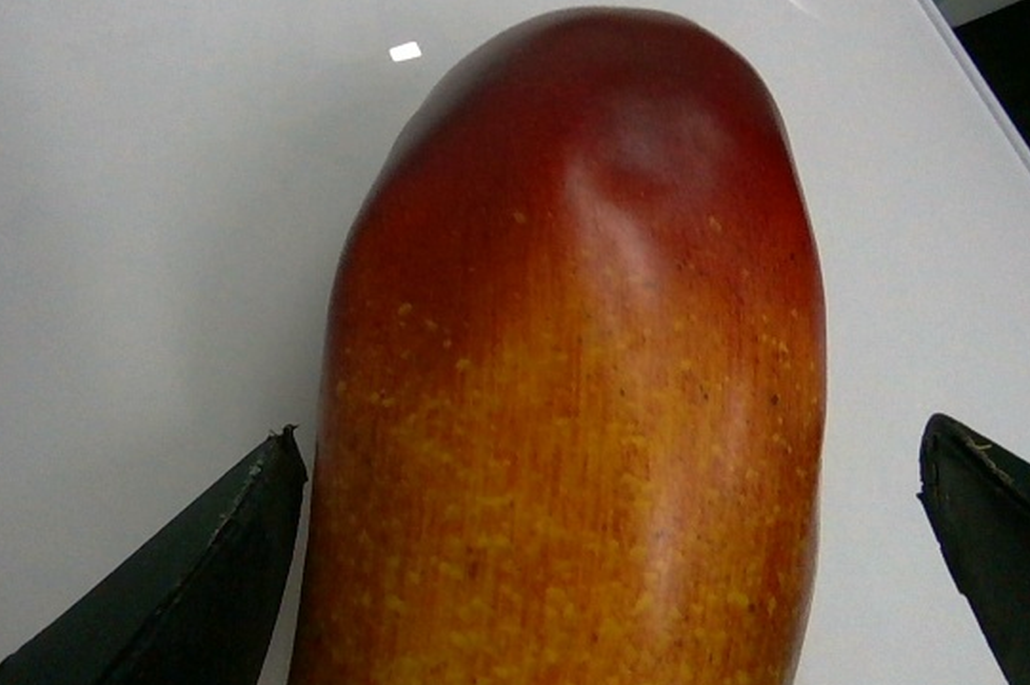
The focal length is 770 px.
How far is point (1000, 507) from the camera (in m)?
0.084
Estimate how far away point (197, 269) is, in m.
0.120
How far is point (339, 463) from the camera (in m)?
0.078
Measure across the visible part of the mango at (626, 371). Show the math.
Actual size ~ 5.5 cm
Opposite edges: (326, 353), (826, 383)
Apparent size = sqrt((826 - 326)**2 + (383 - 353)**2) = 501 px
